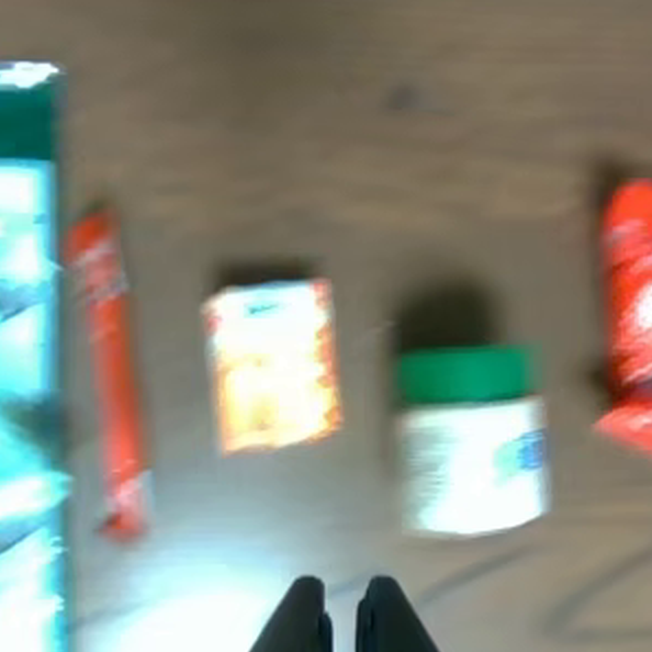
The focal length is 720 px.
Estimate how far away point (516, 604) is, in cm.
39.6
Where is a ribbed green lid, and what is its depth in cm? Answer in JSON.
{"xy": [479, 374], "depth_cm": 31.9}
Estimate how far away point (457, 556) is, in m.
0.388
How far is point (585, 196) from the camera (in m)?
0.397
